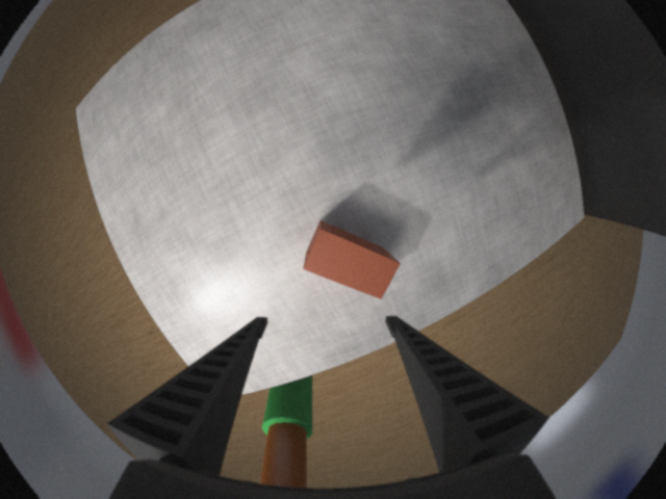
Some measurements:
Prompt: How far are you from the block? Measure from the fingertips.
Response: roughly 8.2 cm

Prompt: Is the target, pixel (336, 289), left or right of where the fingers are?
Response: right

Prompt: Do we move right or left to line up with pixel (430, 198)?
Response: right

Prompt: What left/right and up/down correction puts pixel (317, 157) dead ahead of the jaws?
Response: 0.8 cm left, 11.5 cm up

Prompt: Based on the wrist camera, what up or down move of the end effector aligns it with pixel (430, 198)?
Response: 7.4 cm up

